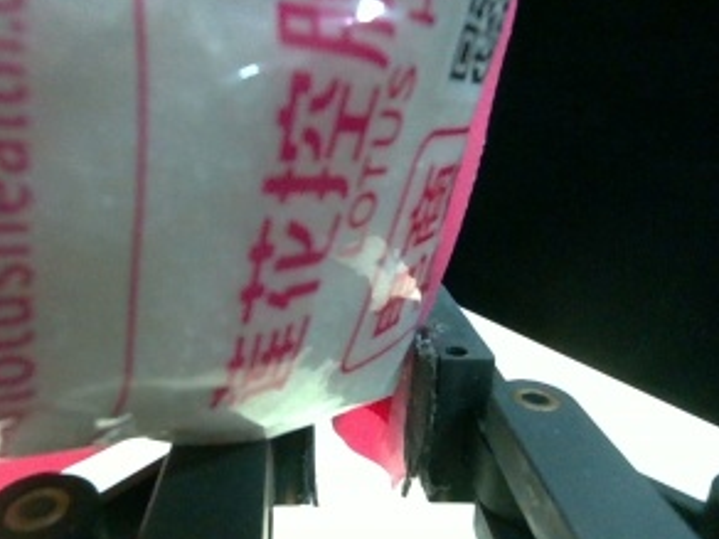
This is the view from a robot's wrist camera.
How far is pixel column 257, row 463 from where the picture was taken? A rough figure will do.
=> I'd estimate 0.06 m.
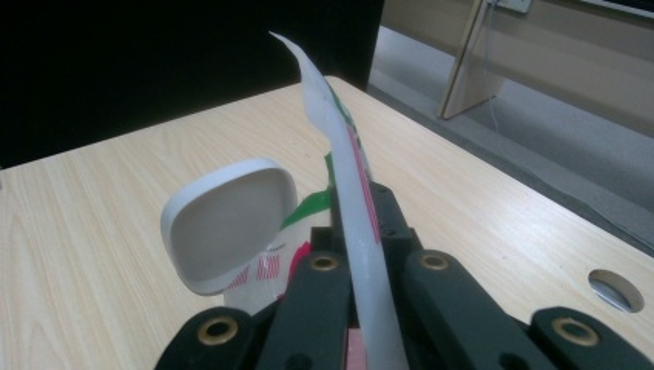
How far is pixel column 532, row 85 from where the picture was taken? A rough figure will do.
=> I'd estimate 1.43 m.
